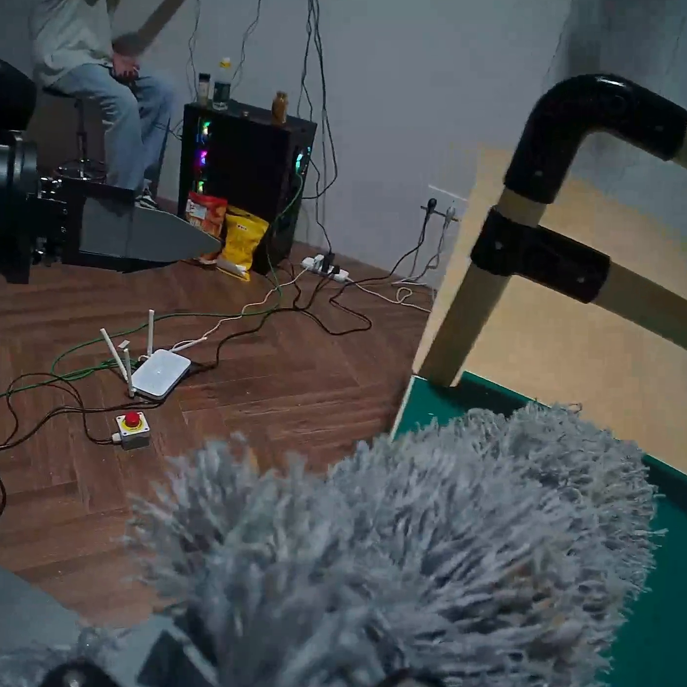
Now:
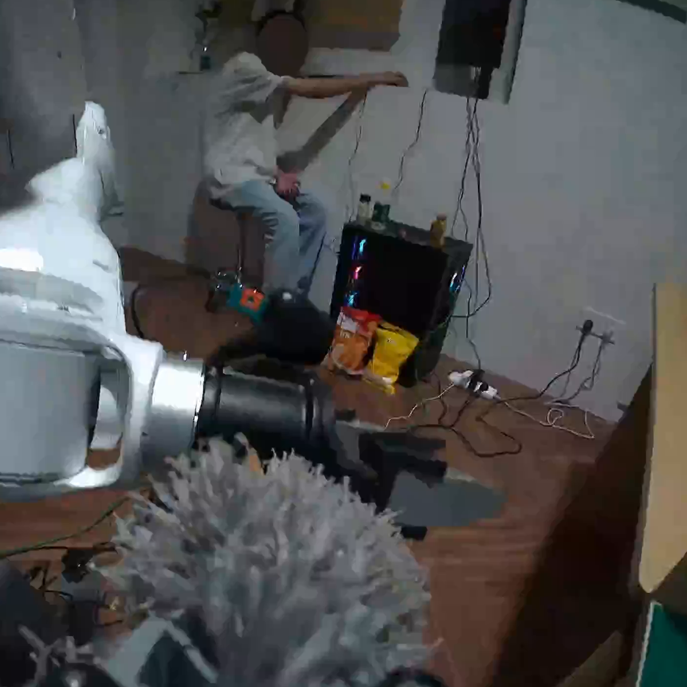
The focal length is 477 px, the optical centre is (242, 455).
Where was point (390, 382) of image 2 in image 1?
[244, 269]
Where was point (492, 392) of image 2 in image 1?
[343, 274]
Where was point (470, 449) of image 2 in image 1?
[323, 329]
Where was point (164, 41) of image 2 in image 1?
out of view
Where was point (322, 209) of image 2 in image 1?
[164, 92]
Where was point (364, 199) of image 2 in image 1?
[203, 79]
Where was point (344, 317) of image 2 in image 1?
[193, 204]
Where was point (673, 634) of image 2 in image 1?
[434, 400]
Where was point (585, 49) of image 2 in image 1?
out of view
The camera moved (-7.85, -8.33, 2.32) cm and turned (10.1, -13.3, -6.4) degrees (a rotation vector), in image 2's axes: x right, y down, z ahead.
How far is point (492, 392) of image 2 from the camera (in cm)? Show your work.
Same point in image 1: (343, 274)
Lens distortion: too large to triangulate
Estimated depth ~ 196.1 cm
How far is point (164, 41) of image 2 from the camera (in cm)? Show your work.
Same point in image 1: out of view, so can't triangulate
Estimated depth ~ 239.4 cm
